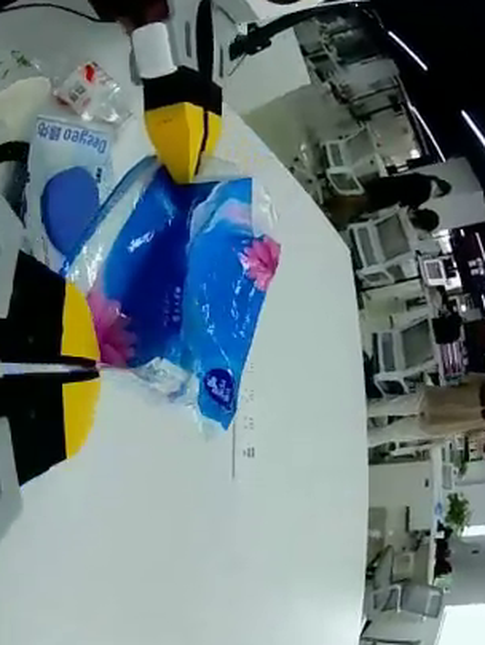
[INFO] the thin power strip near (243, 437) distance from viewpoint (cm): 45.0
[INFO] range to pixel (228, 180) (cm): 17.9
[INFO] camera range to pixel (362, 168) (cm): 293.4
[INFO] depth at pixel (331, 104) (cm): 471.4
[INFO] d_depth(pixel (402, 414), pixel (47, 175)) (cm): 188.2
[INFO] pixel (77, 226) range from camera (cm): 28.7
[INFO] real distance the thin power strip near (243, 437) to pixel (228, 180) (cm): 36.2
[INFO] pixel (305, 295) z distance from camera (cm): 73.2
